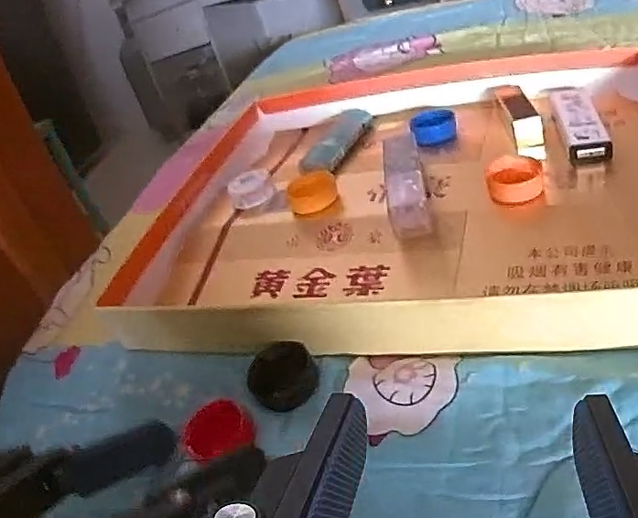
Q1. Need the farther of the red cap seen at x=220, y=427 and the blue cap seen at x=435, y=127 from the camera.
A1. The blue cap.

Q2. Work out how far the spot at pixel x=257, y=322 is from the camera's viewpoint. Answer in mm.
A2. 246 millimetres.

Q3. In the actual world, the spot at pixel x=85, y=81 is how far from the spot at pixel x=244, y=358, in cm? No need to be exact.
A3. 292 centimetres.

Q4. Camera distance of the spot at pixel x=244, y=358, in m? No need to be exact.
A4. 0.27 metres.

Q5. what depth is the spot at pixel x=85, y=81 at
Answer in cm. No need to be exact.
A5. 273 centimetres.

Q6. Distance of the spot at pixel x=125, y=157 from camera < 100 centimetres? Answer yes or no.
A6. No.

